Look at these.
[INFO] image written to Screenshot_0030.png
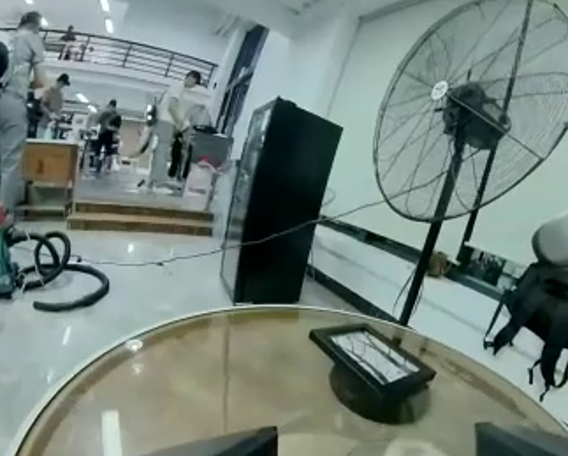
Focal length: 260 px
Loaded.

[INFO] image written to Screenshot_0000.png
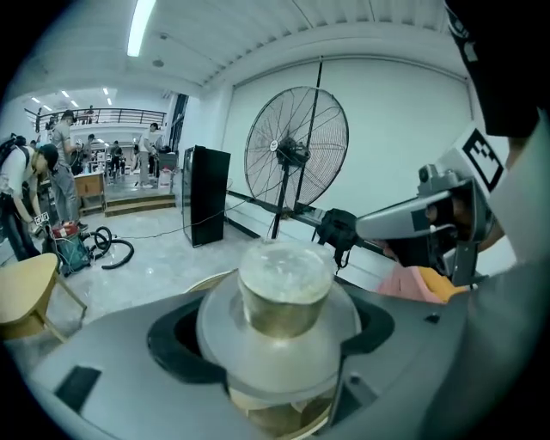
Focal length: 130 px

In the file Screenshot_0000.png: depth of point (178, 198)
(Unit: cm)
~227 centimeters

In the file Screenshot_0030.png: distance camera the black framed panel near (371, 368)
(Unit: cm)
~29 centimeters

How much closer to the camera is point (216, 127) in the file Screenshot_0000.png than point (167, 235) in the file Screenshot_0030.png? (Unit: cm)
81 centimeters

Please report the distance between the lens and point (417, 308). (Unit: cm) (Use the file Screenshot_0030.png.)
~129 centimeters

